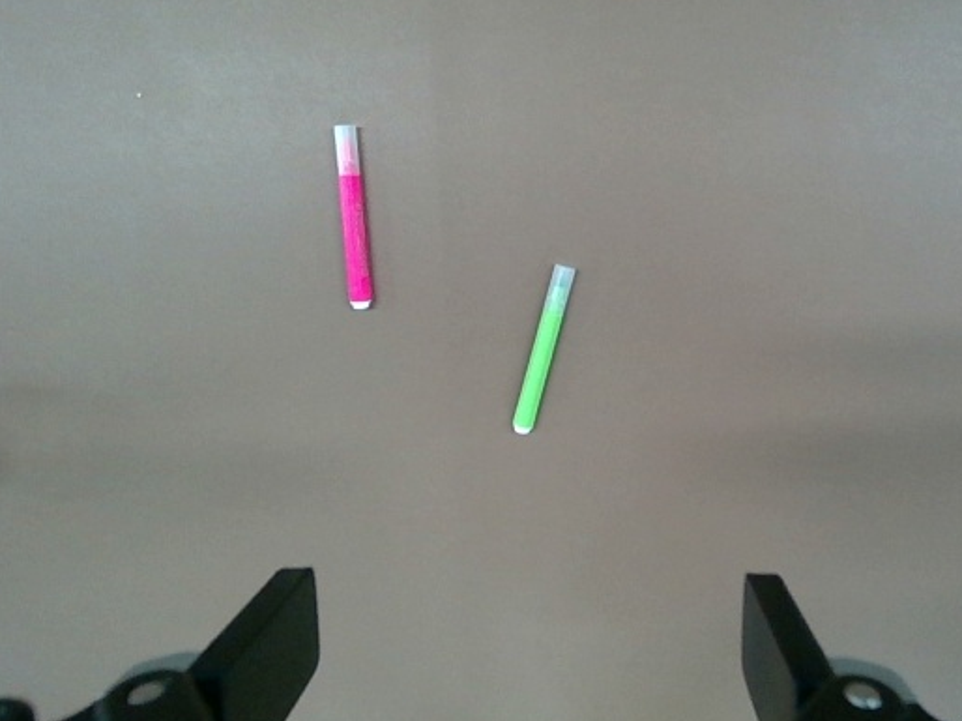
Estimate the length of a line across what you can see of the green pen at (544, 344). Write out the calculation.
Real size ≈ 13.4 cm
Edges: (520, 434), (566, 266)
Size in the image = √((566 - 520)² + (434 - 266)²) = 174 px
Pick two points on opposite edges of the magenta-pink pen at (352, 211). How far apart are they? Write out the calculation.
Real size ≈ 13.2 cm
Edges: (344, 125), (361, 308)
Size in the image = √((361 - 344)² + (308 - 125)²) = 184 px
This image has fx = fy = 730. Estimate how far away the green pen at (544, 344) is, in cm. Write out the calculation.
Depth = focal length × real size / size in the image = 730 × 13.4 / 174 = 56.2 cm
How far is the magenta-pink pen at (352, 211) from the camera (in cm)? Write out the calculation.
Depth = focal length × real size / size in the image = 730 × 13.2 / 184 = 52.4 cm
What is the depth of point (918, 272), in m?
0.54
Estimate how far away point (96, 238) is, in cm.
53.8
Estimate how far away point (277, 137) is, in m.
0.52
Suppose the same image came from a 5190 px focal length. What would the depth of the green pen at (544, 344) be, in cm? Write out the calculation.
Depth = focal length × real size / size in the image = 5190 × 13.4 / 174 = 399.7 cm
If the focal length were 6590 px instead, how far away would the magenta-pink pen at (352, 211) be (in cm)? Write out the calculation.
Depth = focal length × real size / size in the image = 6590 × 13.2 / 184 = 472.8 cm
